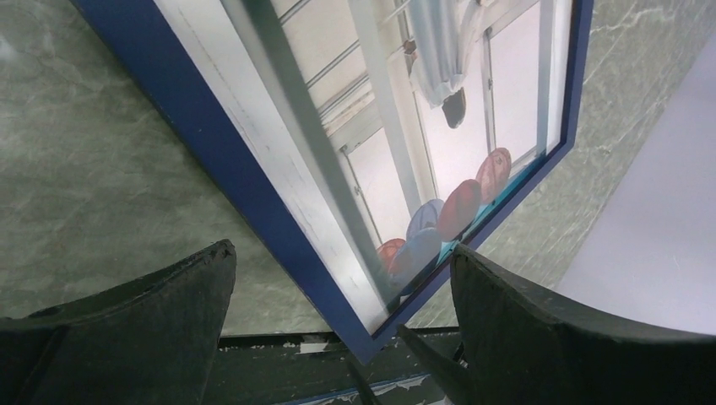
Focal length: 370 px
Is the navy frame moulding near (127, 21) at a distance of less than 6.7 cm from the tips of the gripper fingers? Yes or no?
no
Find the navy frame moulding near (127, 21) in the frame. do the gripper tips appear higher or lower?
lower
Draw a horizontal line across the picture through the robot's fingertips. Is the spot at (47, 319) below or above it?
below
